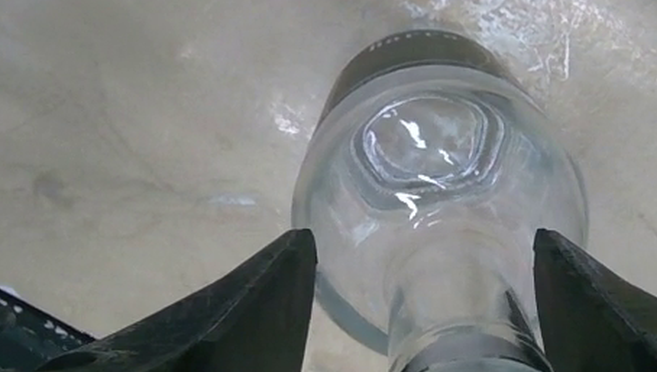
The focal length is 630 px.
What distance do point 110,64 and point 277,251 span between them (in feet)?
0.74

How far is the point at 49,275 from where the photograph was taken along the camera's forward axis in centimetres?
36.9

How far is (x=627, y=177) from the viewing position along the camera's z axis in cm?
31.4

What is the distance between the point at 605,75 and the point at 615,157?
0.04 m

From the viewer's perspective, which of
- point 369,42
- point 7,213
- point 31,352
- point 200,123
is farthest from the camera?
point 31,352

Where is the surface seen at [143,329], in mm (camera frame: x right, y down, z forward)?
(-25, 20, 94)

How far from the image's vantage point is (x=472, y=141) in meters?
0.18

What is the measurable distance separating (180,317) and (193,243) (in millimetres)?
262

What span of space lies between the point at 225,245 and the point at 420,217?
0.19 metres

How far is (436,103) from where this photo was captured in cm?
18.6

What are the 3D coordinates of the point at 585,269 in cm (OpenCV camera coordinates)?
(4.6, 1.5, 10.8)

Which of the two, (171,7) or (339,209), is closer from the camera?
(339,209)

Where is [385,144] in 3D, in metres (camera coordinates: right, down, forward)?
(0.018, -0.013, 0.189)

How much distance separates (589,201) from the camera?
321 mm

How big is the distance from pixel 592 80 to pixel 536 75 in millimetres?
29

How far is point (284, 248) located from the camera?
0.13 metres

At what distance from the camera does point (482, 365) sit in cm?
12.1

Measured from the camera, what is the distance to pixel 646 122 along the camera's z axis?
30.2cm

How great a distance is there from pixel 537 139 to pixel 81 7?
0.750ft

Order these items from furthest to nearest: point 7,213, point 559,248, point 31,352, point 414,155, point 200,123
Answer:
point 31,352, point 7,213, point 200,123, point 414,155, point 559,248

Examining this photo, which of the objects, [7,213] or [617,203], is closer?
[617,203]

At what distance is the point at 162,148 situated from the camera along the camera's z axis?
0.33 meters

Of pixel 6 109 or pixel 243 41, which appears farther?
pixel 6 109
